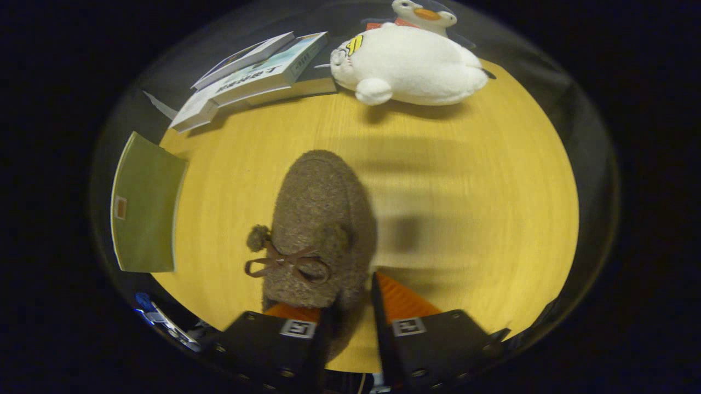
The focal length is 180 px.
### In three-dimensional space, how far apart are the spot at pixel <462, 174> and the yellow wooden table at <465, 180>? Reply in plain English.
The distance from the spot at pixel <462, 174> to the yellow wooden table at <465, 180> is 0.9 centimeters.

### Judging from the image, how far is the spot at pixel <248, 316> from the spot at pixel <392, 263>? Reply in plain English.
The Euclidean distance from the spot at pixel <248, 316> to the spot at pixel <392, 263> measures 13.3 centimeters.

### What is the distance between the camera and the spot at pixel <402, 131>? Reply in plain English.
Judging by eye, the spot at pixel <402, 131> is 19.4 centimeters from the camera.

